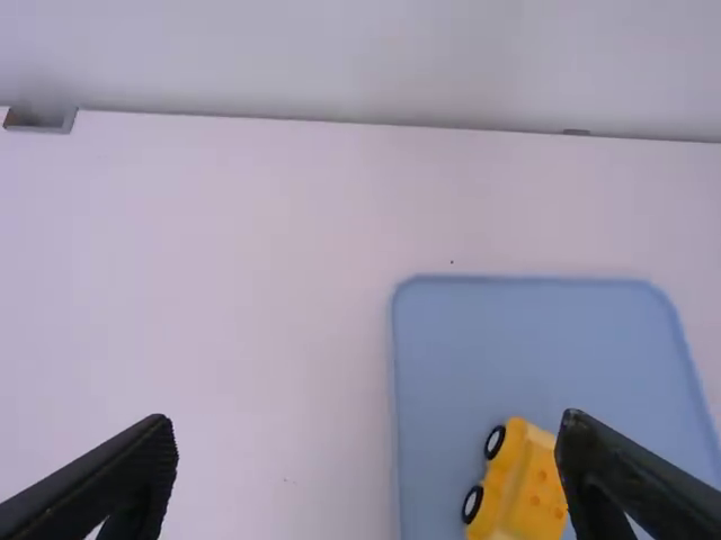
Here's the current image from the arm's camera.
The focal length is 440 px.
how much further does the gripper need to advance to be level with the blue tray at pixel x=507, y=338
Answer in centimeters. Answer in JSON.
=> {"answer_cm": 26}
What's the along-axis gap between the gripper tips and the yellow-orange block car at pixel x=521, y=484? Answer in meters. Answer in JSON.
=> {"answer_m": 0.13}
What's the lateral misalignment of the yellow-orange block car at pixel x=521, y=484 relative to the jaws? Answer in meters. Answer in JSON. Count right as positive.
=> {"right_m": 0.11}
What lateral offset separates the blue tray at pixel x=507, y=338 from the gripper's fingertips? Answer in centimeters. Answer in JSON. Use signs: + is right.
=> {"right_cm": 13}
